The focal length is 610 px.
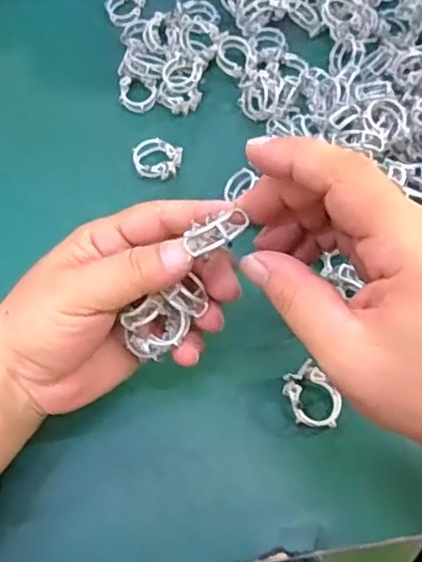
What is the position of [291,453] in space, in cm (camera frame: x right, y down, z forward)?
(4.0, 8.5, 31.9)

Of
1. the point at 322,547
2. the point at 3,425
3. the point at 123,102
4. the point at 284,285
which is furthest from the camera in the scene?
the point at 123,102

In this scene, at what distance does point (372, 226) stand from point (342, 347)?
4.4 centimetres

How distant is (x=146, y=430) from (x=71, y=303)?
3.72 inches

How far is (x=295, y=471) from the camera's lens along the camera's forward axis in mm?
316

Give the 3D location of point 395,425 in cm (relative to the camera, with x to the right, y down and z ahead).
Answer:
(6.3, 4.9, 22.0)

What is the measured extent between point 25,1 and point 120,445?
0.34m

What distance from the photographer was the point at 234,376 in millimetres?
327

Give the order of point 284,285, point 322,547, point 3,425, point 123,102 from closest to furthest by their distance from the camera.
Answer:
point 284,285
point 3,425
point 322,547
point 123,102

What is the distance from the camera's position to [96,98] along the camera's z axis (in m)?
0.40

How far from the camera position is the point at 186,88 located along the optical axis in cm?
39.1

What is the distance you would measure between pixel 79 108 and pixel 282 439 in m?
0.25

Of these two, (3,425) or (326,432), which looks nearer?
(3,425)

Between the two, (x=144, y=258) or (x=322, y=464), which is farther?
(x=322, y=464)

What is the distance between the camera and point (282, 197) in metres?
0.24

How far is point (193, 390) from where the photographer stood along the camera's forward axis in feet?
1.06

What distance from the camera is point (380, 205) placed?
0.20 m

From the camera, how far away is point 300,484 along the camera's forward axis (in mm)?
314

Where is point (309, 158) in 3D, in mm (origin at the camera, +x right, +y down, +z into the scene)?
(34, -42, 207)

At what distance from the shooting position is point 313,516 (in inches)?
12.13

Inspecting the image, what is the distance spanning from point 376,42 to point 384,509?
0.943 feet

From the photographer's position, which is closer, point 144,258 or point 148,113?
point 144,258
